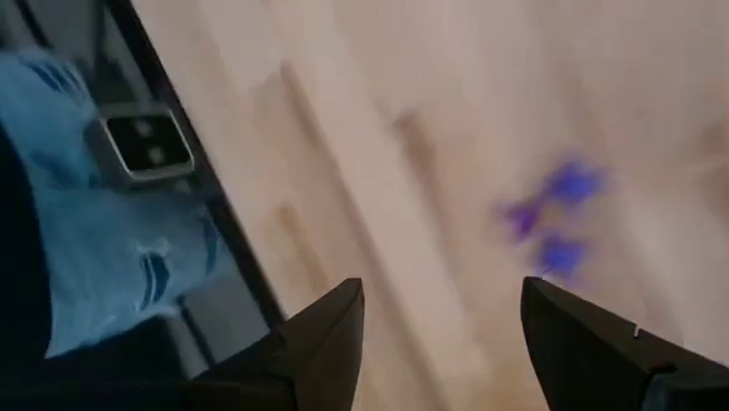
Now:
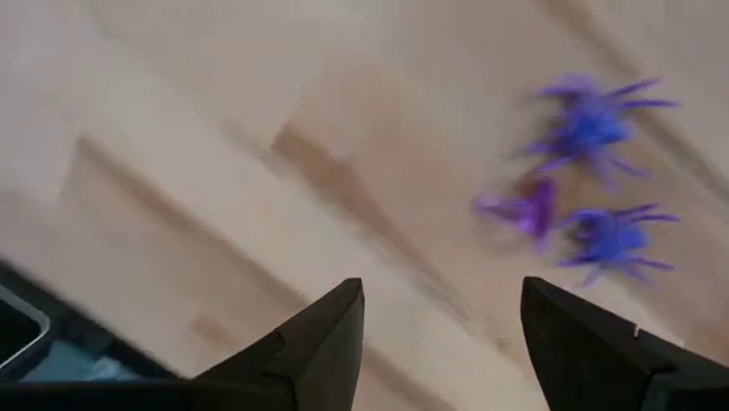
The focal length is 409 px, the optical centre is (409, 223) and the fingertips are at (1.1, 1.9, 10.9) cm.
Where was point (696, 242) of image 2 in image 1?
[610, 276]
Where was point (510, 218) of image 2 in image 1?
[508, 218]
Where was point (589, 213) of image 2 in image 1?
[555, 234]
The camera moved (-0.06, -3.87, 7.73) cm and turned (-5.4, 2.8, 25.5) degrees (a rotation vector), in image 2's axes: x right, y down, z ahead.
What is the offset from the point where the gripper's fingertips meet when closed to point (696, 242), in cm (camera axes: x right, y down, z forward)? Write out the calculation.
Match in image 1: (610, 276)
Lens distortion: small
Without the rotation = (610, 276) rotated by (5.4, -2.8, -25.5) degrees = (582, 152)
Parallax in x = 582 − 696 = -114 px
Pixels from centre = 582 − 409 = 173 px
Depth = (focal length × move right − pixels from centre × move ahead) ÷ parallax = (409 × (-0.06) − 173 × 7.73) ÷ (-114) = (-24.54 − 1337.29) ÷ (-114) = -1361.83 ÷ (-114) = 11.9 cm
Right of the camera ≈ 8.5 cm
Down from the camera ≈ 0.6 cm
From the fingertips = (right, down, depth) − fingertips = (8.5, 0.6, 11.9) − (1.1, 1.9, 10.9) = (7.4, -1.3, 1.0) cm
Between the fingers? no
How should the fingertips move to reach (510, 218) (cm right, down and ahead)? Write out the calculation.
Match in image 1: (508, 218)
Lens distortion: small
Without the rotation = (508, 218) rotated by (5.4, -2.8, -25.5) degrees = (468, 143)
Parallax in y = 143 − 218 = -75 px
Pixels from centre = 143 − 223 = -80 px
Depth = (focal length × move down − pixels from centre × move ahead) ÷ parallax = (409 × (-3.87) − (-80) × 7.73) ÷ (-75) = (-1582.83 − (-618.4)) ÷ (-75) = -964.43 ÷ (-75) = 12.9 cm
Right of the camera = (x − centre x) × depth ÷ focal length = (510 − 409) × 12.9 ÷ 409 = 3.2 cm
Down from the camera = (y − centre y) × depth ÷ focal length = (218 − 223) × 12.9 ÷ 409 = -0.2 cm
From the fingertips = (right, down, depth) − fingertips = (3.2, -0.2, 12.9) − (1.1, 1.9, 10.9) = (2.1, -2.1, 2.0) cm
Between the fingers? no
